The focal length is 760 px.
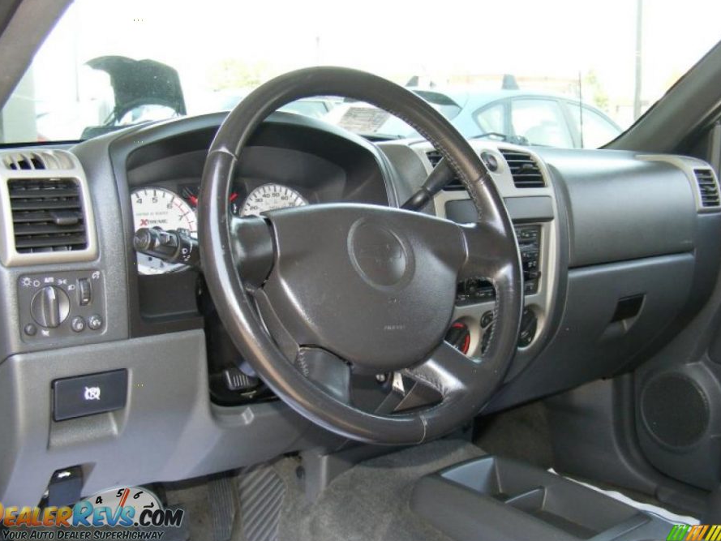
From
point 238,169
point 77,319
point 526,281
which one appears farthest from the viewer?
point 526,281

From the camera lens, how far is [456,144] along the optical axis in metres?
1.39

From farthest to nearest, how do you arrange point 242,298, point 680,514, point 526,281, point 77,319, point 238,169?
point 680,514, point 526,281, point 238,169, point 77,319, point 242,298

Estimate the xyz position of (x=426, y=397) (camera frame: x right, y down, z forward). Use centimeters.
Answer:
(13, 25, 148)

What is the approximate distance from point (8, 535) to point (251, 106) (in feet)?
4.42

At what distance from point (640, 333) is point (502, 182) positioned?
77 cm

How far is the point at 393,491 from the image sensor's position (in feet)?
6.29

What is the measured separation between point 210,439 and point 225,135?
670mm

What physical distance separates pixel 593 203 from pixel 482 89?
56 centimetres

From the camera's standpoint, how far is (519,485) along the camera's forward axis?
1856 mm

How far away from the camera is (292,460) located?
2021mm

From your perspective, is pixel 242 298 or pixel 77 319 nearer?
pixel 242 298

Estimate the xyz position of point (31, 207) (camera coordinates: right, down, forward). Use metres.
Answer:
(-0.54, -0.10, 1.24)

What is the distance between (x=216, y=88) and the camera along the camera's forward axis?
174cm

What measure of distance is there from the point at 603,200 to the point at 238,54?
40.0 inches

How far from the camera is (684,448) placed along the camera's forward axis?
7.57 ft

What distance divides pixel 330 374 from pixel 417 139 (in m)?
0.87

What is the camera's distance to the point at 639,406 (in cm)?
247

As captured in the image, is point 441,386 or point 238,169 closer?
point 441,386

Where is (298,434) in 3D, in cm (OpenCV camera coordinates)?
(-14, 36, 168)

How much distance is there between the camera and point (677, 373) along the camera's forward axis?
2380 millimetres

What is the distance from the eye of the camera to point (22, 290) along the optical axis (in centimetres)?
122
